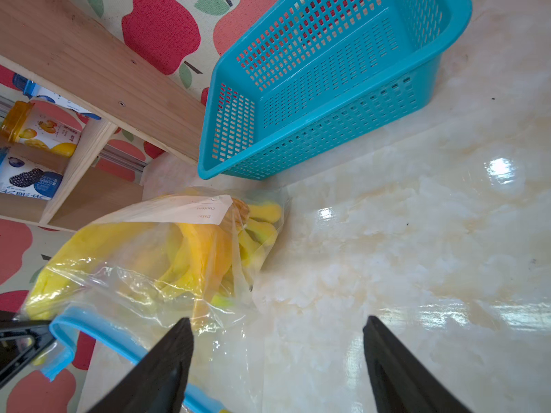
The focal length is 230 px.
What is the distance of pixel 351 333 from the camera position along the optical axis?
0.254 meters

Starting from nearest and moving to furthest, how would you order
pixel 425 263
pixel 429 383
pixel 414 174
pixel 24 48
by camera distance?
pixel 429 383
pixel 425 263
pixel 414 174
pixel 24 48

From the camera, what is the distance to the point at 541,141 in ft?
0.676

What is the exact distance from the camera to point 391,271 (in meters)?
0.249

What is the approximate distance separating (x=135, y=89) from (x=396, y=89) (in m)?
0.443

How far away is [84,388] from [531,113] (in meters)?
0.973

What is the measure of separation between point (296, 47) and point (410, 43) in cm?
19.3

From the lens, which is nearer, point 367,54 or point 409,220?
point 409,220

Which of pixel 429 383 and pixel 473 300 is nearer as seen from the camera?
pixel 429 383

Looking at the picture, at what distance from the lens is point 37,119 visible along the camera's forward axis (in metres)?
0.500

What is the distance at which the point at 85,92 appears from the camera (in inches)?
13.57

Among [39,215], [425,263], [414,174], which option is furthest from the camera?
[39,215]

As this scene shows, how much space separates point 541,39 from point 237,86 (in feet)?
1.415

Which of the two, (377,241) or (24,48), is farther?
(24,48)

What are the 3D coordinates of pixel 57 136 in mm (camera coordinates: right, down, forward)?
(-500, -151, 526)

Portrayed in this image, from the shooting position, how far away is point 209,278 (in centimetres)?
19.3

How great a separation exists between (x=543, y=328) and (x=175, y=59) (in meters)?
0.706

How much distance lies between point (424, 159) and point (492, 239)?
0.322ft

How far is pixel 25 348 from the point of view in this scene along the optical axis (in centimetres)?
17.6

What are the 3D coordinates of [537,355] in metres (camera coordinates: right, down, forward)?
(0.193, 0.103, 0.173)

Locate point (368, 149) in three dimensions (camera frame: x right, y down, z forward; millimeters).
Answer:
(126, -72, 310)

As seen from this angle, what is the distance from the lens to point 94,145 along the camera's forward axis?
1.324 feet

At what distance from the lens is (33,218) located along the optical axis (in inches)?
21.24
